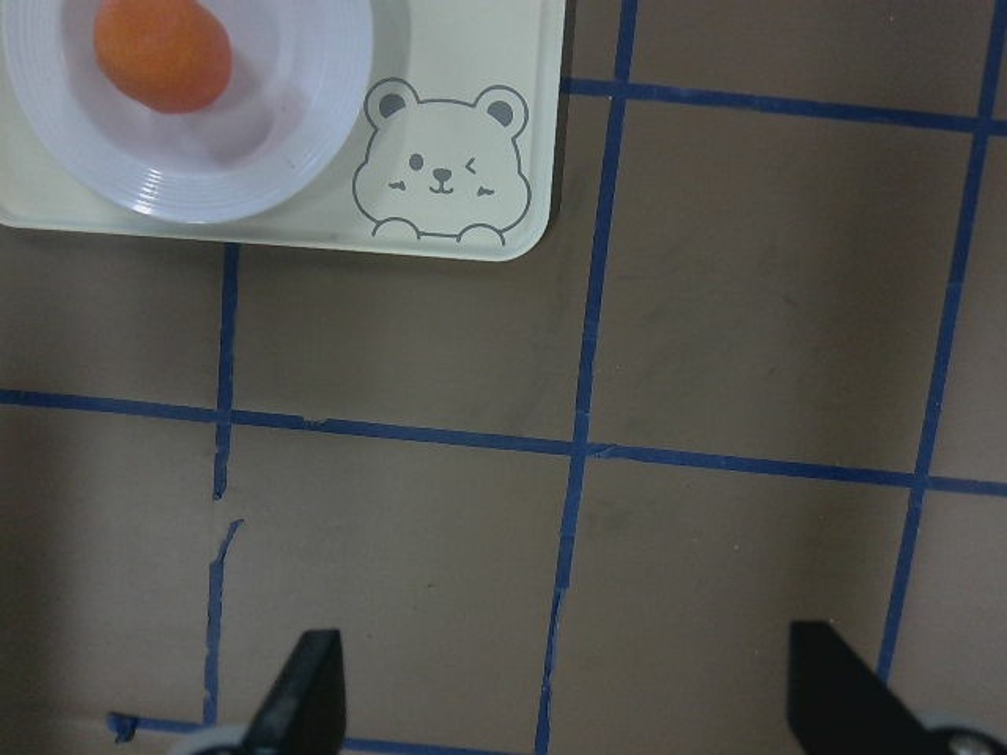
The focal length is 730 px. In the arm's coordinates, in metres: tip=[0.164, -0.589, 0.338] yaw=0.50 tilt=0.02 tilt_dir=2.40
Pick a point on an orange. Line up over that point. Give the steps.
Orange: pixel (162, 51)
Where the gripper would land: (530, 418)
Error right in the image ≈ -0.201 m
Error up in the image ≈ 0.222 m
Image right, in the arm's axes = (cos(yaw), sin(yaw)) = (cos(0.50), sin(0.50)) = (0.878, 0.479)
Image up, in the arm's axes = (-sin(yaw), cos(yaw)) = (-0.479, 0.878)
Move = error right × image right + error up × image up = -0.201 × (0.878, 0.479) + 0.222 × (-0.479, 0.878) = (-0.283, 0.099) m
New position = tip + move = (0.164, -0.589) + (-0.283, 0.099) = (-0.119, -0.490) m
Distance to move = √((-0.283)² + 0.099²) = 0.300 m
Lined up already (within 0.02 m)? 0.300 ≥ 0.02, so no
